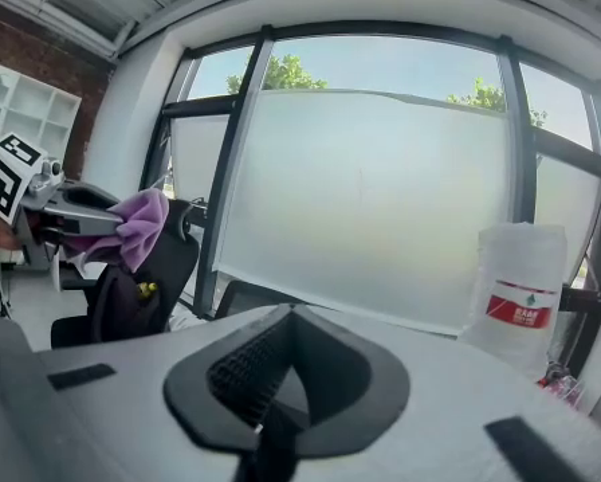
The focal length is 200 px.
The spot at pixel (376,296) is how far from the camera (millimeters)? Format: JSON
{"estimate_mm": 1072}
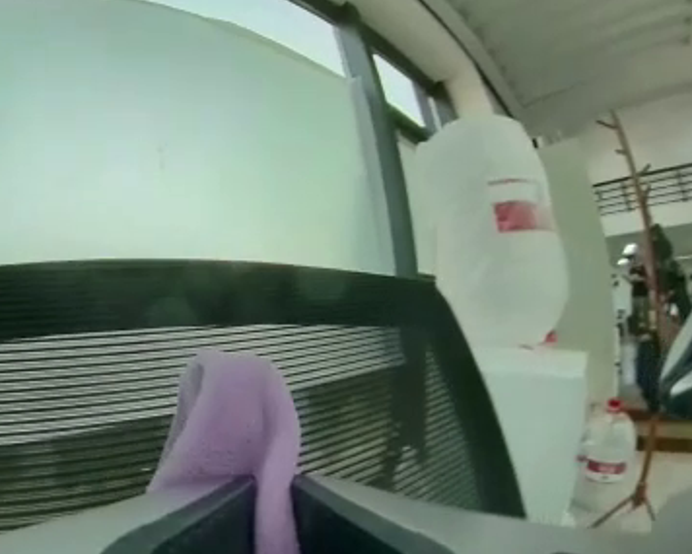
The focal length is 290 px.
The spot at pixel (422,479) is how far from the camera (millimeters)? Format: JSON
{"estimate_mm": 165}
